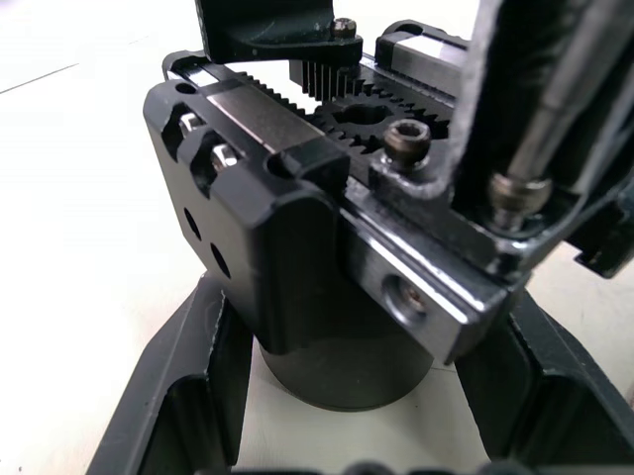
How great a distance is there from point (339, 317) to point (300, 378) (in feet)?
0.093

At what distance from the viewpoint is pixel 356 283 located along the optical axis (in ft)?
0.200

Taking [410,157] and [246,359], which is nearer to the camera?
[410,157]

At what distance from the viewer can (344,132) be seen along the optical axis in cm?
6.2

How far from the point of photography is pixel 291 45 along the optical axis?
0.071 meters

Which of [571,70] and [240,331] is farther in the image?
[240,331]

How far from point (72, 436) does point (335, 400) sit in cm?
6.1

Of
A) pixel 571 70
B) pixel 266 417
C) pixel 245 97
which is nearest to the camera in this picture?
pixel 571 70

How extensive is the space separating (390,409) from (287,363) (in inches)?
1.09

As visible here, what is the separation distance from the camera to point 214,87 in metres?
0.066

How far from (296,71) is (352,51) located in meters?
0.012

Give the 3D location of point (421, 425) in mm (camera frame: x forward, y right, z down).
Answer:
(88, 24, 45)

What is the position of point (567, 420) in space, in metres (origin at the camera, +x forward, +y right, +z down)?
(0.059, 0.039, 0.029)

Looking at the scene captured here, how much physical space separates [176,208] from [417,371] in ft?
0.197

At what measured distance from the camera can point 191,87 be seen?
6.6cm

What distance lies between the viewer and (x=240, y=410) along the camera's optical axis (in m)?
0.073

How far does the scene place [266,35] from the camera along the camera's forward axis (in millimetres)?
70

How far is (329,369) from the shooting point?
8.0 cm

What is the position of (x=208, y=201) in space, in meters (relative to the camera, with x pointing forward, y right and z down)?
(0.057, -0.016, -0.005)

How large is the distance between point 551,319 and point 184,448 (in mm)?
65

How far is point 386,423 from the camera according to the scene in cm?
8.8

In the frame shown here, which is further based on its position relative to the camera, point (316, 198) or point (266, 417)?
point (266, 417)

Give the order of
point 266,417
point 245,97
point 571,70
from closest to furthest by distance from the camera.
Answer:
point 571,70, point 245,97, point 266,417
